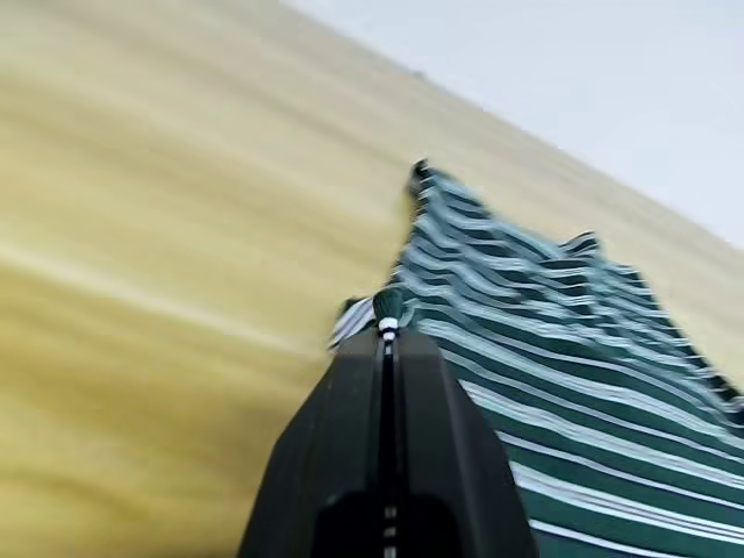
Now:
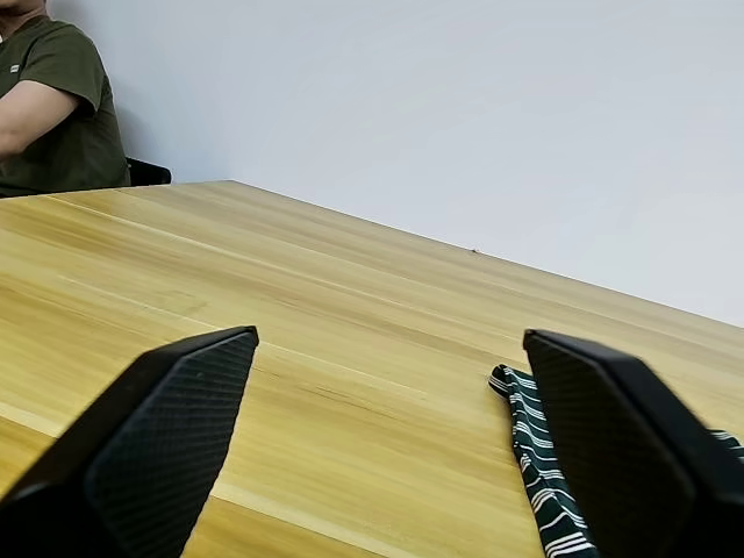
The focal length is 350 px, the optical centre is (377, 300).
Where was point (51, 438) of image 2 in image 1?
out of view
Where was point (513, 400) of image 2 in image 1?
[424, 195]
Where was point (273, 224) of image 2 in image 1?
out of view
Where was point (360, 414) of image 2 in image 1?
[213, 183]
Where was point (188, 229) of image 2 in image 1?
out of view
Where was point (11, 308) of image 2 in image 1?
out of view
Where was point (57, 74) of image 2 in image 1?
out of view
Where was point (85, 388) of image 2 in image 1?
out of view
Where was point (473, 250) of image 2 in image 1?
[418, 72]
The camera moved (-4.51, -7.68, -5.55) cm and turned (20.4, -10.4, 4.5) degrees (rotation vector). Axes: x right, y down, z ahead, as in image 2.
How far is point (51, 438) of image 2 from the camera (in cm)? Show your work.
Match in image 1: out of view, so can't triangulate
Depth ≈ 20.8 cm
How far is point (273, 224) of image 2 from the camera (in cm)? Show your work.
Match in image 1: out of view, so can't triangulate
Depth ≈ 66.0 cm
